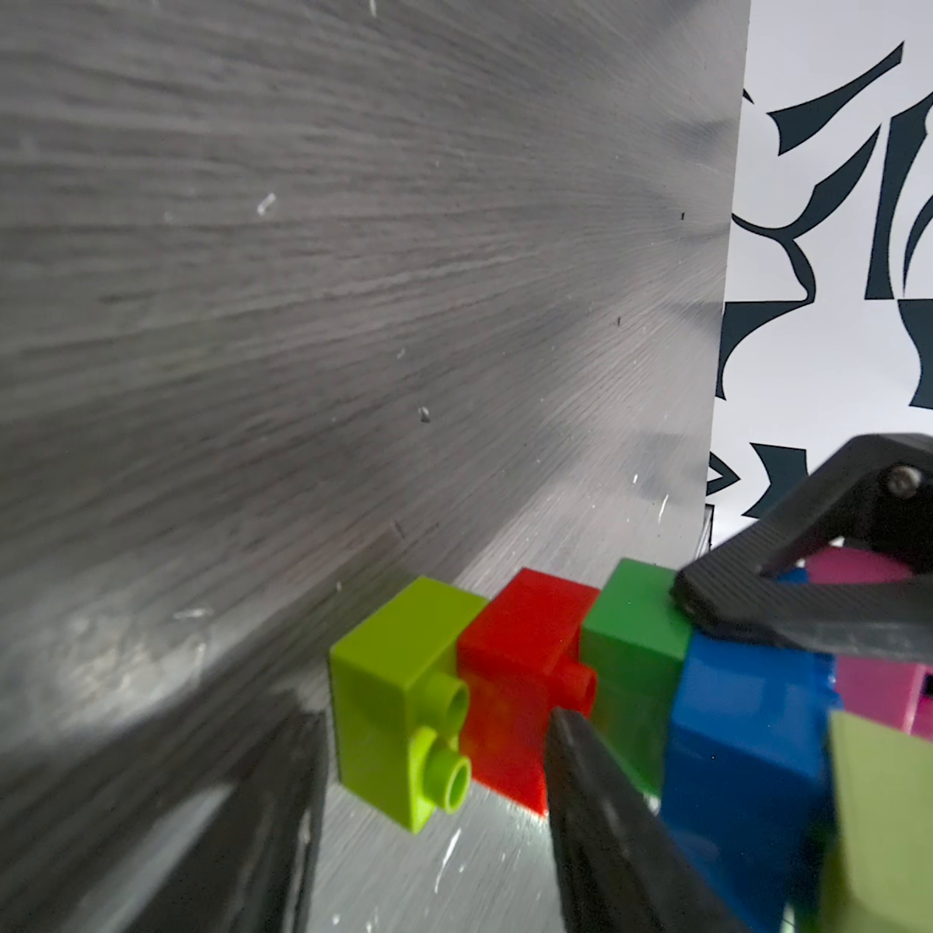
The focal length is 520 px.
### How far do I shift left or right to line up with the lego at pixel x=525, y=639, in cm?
My estimate is 1.9 centimeters to the right.

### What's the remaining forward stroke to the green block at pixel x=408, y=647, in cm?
Looks like 0.8 centimeters.

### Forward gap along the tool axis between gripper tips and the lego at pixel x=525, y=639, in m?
Estimated 0.009 meters.

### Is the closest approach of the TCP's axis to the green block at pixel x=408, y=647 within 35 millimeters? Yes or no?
yes

